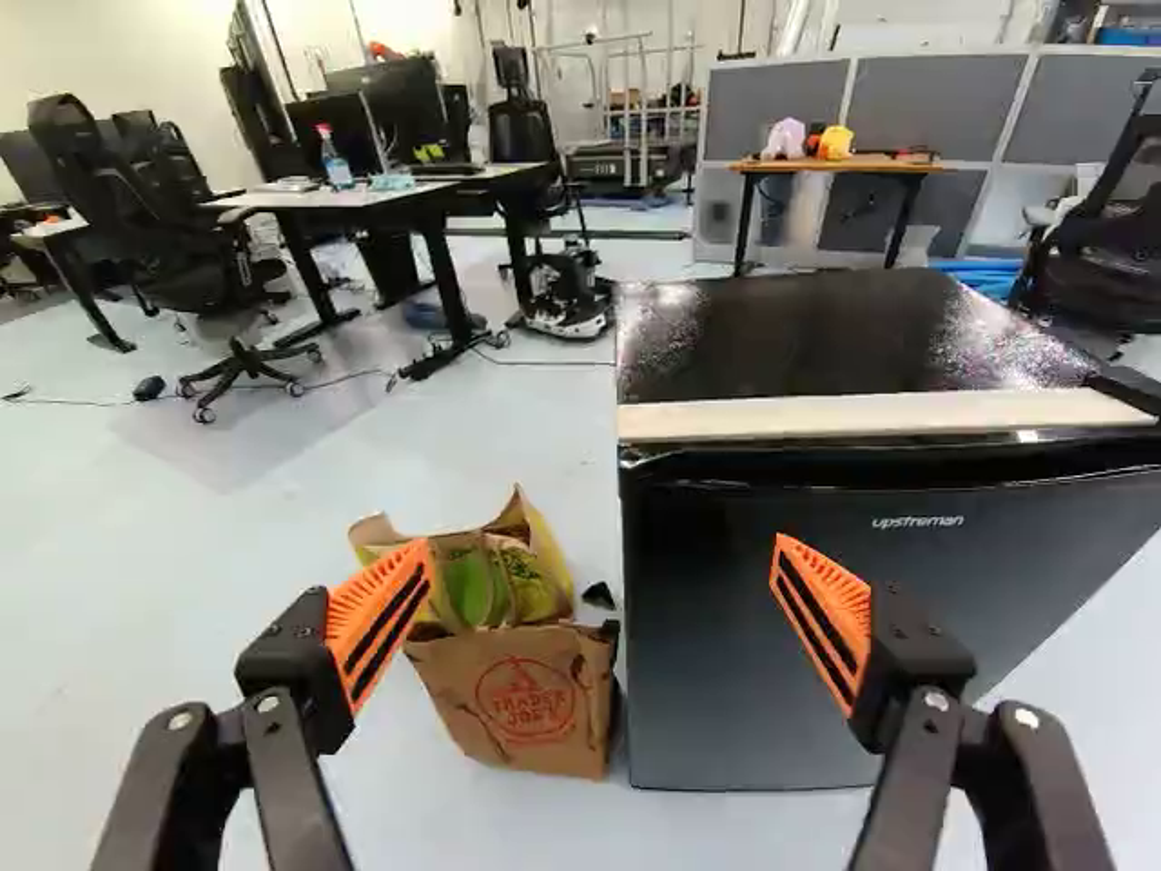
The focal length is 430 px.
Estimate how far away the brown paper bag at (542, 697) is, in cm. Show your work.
Physical size ≈ 32.5 cm
Edge pixels: (428, 693), (611, 701)
Size in the image = √((611 - 428)² + (701 - 693)²) = 183 px
Depth = focal length · physical size / size in the image = 430 · 32.5 / 183 = 76.4 cm
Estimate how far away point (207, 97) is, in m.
4.328
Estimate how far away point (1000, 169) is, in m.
2.291
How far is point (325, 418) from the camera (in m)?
1.919
